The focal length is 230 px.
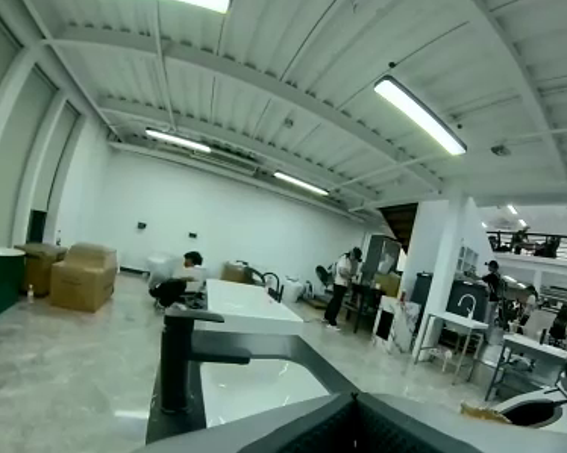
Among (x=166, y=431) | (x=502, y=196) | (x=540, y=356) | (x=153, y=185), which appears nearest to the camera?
(x=166, y=431)

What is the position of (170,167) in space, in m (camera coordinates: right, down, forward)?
(-2.391, -1.289, 5.004)

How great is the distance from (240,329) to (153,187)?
430.6 centimetres

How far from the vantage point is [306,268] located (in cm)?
548.3

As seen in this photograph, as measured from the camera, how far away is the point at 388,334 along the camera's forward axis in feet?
9.969

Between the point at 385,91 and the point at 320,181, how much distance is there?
10.914 ft

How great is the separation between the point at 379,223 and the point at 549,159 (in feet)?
11.921

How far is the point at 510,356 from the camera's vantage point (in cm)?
154.5

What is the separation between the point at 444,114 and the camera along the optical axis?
7.224ft

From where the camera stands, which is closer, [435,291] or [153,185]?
[435,291]

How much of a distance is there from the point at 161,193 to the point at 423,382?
5.771 m

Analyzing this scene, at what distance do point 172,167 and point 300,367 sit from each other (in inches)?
208.48

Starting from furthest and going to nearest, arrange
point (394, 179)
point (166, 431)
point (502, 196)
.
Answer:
point (394, 179) > point (502, 196) > point (166, 431)

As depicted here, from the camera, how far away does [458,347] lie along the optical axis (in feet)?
7.565

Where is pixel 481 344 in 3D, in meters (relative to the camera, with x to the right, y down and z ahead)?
(2.746, 1.582, 2.127)

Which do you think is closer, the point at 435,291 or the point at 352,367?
the point at 352,367

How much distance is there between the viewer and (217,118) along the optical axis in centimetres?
412.7

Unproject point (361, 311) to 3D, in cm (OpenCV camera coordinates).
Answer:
(144.4, 159.6, 395.1)

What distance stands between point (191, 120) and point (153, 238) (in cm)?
242.9

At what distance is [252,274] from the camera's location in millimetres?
5252

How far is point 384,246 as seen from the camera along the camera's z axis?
4.517 meters

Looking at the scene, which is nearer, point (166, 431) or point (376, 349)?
point (166, 431)

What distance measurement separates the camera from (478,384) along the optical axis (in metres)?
1.840
